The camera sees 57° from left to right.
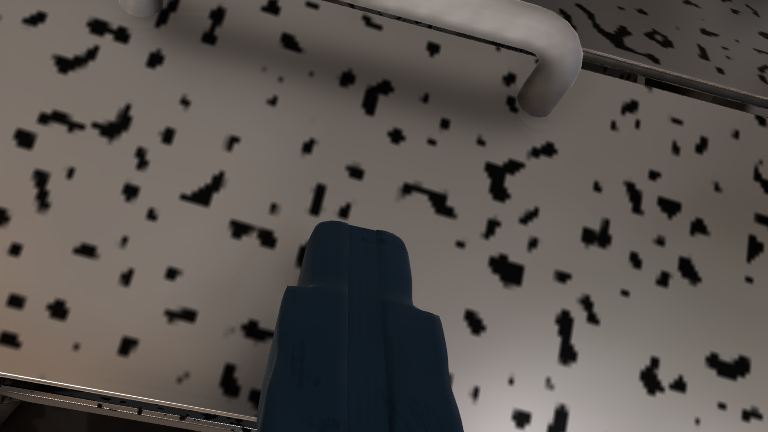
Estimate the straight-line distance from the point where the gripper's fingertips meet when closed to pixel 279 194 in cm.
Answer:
2.6

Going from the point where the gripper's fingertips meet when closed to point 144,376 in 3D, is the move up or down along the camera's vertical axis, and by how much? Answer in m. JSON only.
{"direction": "down", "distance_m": 0.023}

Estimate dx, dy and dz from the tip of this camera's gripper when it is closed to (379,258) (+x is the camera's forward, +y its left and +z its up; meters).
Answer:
(-0.017, -0.006, 0.003)

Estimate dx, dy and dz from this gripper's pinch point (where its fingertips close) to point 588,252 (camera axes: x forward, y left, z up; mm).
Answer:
(23, -58, 2)

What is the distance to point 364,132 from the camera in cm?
17.1

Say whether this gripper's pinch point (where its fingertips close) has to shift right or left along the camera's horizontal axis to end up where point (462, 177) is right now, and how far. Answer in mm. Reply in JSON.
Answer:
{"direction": "right", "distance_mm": 26}

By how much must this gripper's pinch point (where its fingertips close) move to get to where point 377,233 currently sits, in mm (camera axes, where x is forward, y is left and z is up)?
(-7, -6, 7)

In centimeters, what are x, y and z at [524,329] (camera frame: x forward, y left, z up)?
(16.7, -3.3, -2.7)

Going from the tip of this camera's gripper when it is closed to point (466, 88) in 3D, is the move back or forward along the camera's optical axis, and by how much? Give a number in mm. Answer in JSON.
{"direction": "forward", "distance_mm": 27}

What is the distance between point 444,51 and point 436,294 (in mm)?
63

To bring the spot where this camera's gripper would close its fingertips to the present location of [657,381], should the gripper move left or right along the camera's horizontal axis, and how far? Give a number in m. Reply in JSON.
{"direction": "right", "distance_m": 0.073}

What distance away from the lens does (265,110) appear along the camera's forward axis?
0.167m

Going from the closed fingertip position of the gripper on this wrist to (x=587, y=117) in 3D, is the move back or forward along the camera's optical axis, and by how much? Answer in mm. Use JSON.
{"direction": "forward", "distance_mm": 32}

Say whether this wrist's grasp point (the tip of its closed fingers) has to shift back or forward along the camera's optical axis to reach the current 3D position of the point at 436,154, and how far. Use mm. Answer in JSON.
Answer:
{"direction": "forward", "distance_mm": 21}

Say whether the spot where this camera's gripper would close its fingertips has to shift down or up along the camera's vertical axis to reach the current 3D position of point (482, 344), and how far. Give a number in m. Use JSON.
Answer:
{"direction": "down", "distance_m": 0.019}

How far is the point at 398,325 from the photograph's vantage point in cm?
11.5

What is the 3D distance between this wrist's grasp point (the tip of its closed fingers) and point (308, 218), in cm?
1.8

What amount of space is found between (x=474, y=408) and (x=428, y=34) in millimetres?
93

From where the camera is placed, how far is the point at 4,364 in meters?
0.144

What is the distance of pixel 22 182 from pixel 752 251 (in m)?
0.178
